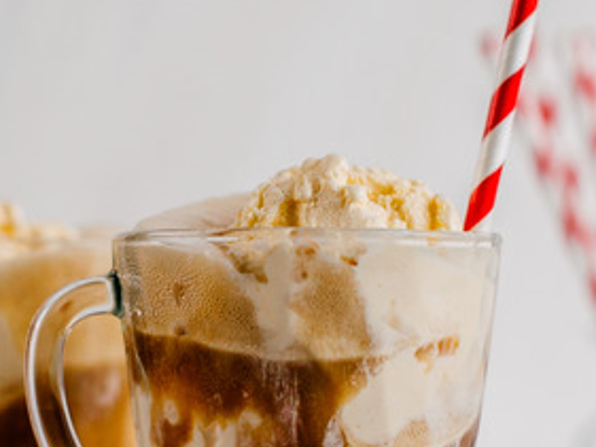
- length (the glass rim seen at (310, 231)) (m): 0.085
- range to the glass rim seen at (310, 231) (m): 0.539
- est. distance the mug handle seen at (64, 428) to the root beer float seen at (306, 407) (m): 0.096
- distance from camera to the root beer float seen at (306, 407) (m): 0.542
